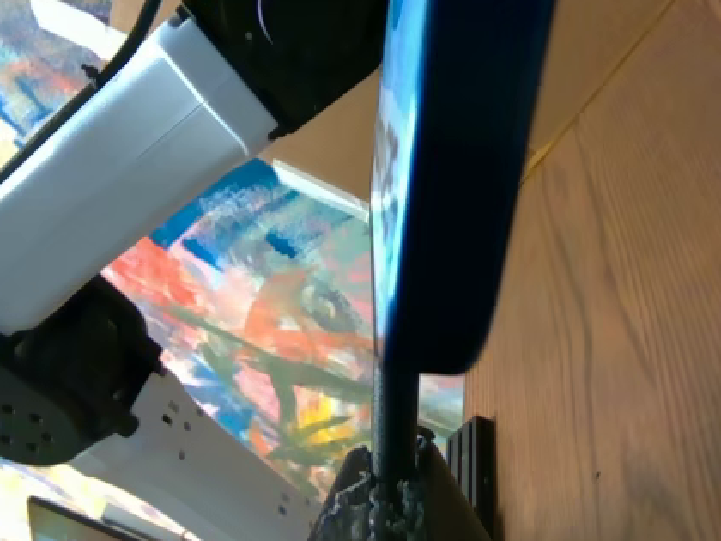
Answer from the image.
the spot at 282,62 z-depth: 202 millimetres.
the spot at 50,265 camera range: 257 millimetres.
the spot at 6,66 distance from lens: 813 millimetres.
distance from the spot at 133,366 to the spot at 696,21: 608 millimetres.
